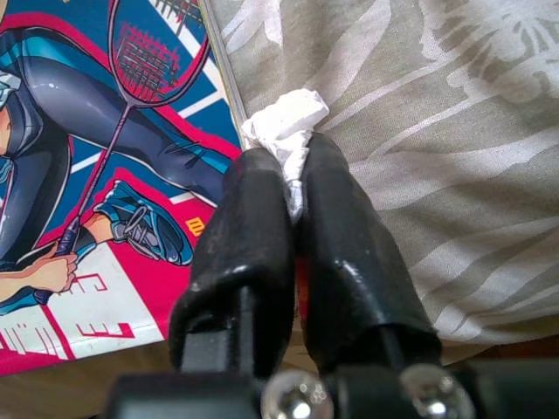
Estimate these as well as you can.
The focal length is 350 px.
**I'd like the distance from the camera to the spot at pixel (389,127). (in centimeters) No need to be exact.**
~10 centimeters

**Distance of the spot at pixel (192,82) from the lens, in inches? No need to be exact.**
~4 inches

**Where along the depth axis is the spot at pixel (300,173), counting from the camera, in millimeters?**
~100 millimeters

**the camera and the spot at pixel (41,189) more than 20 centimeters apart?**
no

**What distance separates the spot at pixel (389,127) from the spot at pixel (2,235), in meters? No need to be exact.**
~0.15 meters

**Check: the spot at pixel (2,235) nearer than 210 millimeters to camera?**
yes

